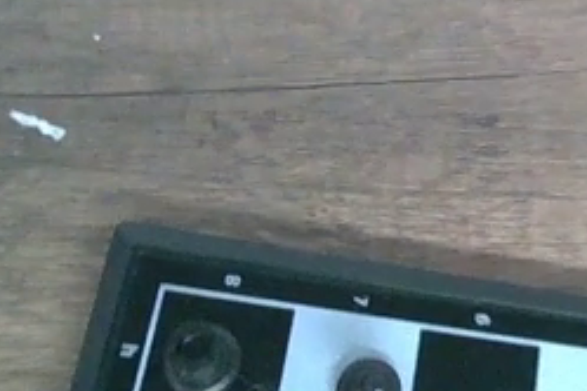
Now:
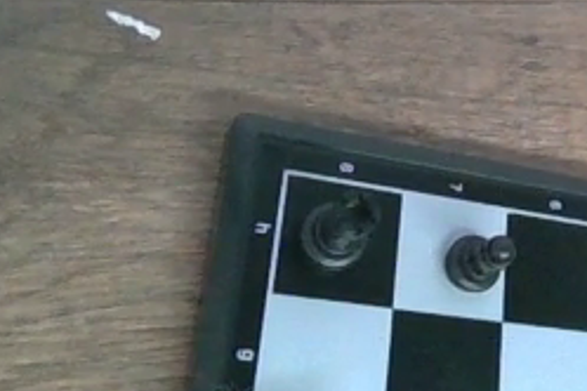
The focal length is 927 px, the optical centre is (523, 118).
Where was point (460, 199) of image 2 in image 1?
[365, 314]
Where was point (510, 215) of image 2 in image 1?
[424, 332]
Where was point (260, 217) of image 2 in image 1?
[127, 338]
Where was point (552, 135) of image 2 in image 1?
[507, 230]
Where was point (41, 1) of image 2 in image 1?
out of view
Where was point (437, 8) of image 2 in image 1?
[378, 90]
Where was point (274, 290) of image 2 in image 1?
out of view
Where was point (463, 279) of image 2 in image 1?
out of view
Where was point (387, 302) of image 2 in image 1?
out of view
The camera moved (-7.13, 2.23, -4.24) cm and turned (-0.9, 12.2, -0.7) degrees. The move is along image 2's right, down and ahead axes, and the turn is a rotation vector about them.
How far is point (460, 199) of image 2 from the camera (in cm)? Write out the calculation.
In image 1: (365, 314)
Lens distortion: small
With the camera's turn undone = (365, 314) rotated by (0.9, -12.2, 0.7) degrees = (149, 307)
Parallax in x = 149 - 460 = -311 px
Pixels from centre = 149 - 523 = -374 px
Depth = (focal length × move right - pixels from centre × move ahead) / parallax = (927 × (-7.13) - (-374) × (-4.24)) / (-311) = (-6609.51 - 1585.76) / (-311) = -8195.27 / (-311) = 26.4 cm
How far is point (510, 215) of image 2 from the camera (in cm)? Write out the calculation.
In image 1: (424, 332)
Lens distortion: small
With the camera's turn undone = (424, 332) rotated by (0.9, -12.2, 0.7) degrees = (215, 324)
Parallax in x = 215 - 510 = -295 px
Pixels from centre = 215 - 523 = -308 px
Depth = (focal length × move right - pixels from centre × move ahead) / parallax = (927 × (-7.13) - (-308) × (-4.24)) / (-295) = (-6609.51 - 1305.92) / (-295) = -7915.43 / (-295) = 26.8 cm
